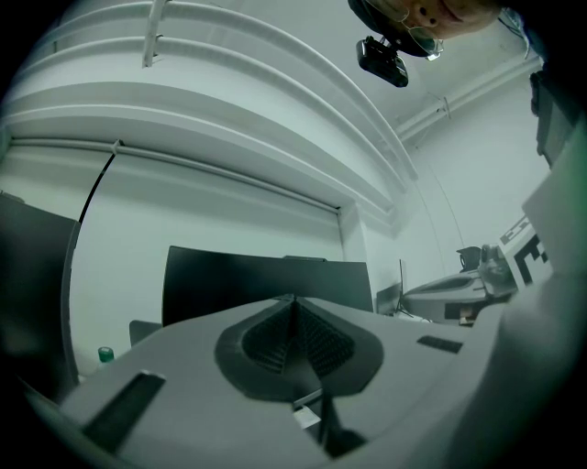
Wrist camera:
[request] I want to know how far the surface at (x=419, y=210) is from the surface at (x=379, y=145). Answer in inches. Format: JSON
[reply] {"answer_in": 46.8}
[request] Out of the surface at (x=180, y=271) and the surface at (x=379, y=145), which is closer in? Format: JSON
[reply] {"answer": "surface at (x=180, y=271)"}
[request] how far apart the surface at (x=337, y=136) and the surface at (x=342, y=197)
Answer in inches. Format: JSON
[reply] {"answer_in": 26.7}
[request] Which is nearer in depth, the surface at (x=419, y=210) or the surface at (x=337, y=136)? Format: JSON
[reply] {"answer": "surface at (x=337, y=136)"}
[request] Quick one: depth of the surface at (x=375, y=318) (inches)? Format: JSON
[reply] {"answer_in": 2.4}
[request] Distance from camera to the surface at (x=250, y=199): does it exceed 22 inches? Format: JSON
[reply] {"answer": true}
